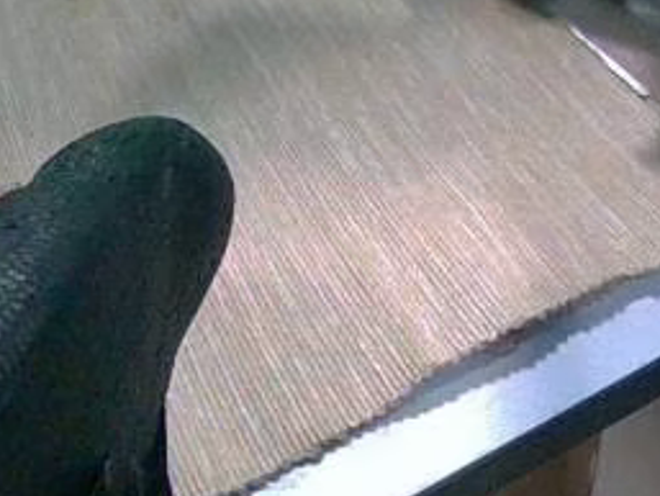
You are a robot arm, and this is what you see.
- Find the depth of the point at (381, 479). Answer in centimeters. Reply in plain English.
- The depth of the point at (381, 479) is 21.0 cm.
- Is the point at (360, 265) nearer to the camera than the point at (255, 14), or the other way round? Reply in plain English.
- Out of the point at (255, 14) and the point at (360, 265), closest to the camera is the point at (360, 265).
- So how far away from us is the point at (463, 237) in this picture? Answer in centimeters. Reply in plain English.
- The estimated depth of the point at (463, 237) from the camera is 24.0 cm.
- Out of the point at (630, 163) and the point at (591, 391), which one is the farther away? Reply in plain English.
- Depth comparison of the point at (630, 163) and the point at (591, 391): the farther is the point at (630, 163).
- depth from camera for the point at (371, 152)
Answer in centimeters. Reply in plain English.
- The distance between the lens and the point at (371, 152) is 26.0 cm.
